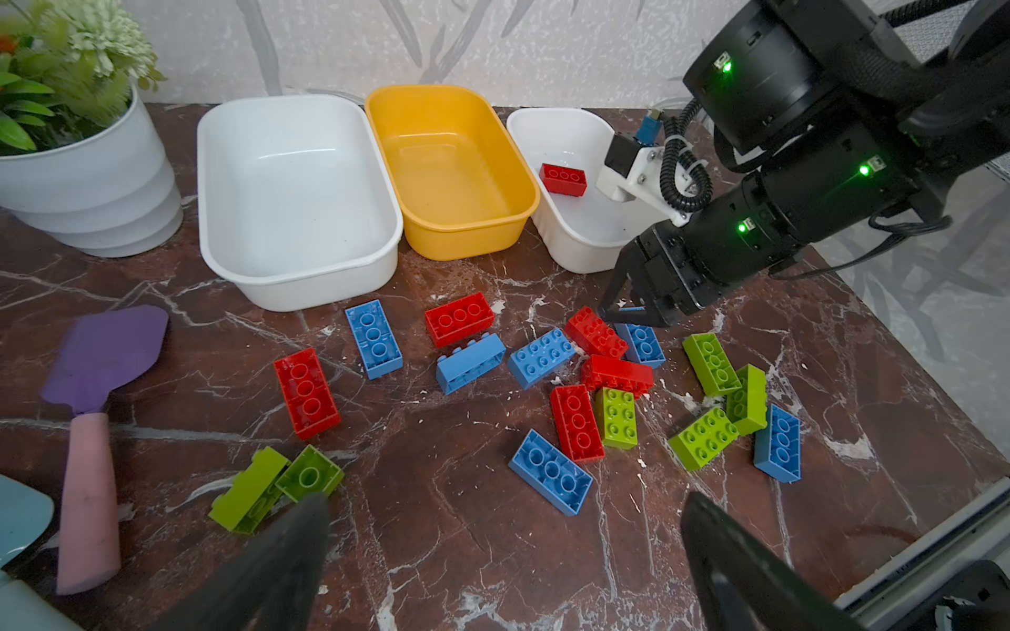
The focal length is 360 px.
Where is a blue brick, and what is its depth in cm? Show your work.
Pixel: (542, 465)
Edge pixels: (538, 491), (566, 456)
Span in pixels = √((566 − 538)² + (491 − 456)²) = 45 px
Actual span ≈ 3.7 cm
Distance = focal length × actual span ÷ span in pixels = 360 × 3.7 ÷ 45 = 29.6 cm
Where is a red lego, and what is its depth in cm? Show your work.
Pixel: (313, 413)
Edge pixels: (291, 355), (320, 431)
Span in pixels = √((320 − 291)² + (431 − 355)²) = 81 px
Actual span ≈ 6.9 cm
Distance = focal length × actual span ÷ span in pixels = 360 × 6.9 ÷ 81 = 30.7 cm
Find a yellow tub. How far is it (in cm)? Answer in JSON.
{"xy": [468, 191], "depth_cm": 47.7}
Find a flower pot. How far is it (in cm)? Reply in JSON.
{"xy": [96, 191], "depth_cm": 27.8}
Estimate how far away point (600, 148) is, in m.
0.53
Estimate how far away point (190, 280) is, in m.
0.34
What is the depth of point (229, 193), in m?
0.37
